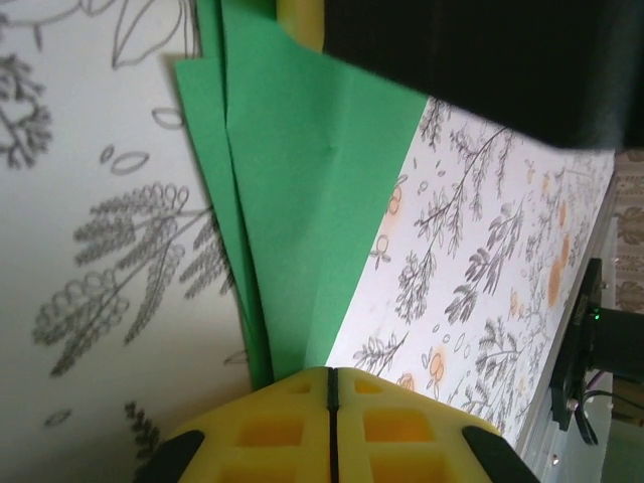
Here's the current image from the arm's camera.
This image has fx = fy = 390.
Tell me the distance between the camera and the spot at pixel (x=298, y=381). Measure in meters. 0.081 m.
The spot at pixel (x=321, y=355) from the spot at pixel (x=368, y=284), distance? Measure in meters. 0.026 m.
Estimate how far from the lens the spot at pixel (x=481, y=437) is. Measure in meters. 0.060 m.
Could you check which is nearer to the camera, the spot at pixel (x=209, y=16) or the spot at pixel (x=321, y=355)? The spot at pixel (x=209, y=16).
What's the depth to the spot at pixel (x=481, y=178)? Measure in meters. 0.174 m.
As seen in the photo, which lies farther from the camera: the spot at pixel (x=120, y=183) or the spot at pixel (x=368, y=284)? The spot at pixel (x=368, y=284).
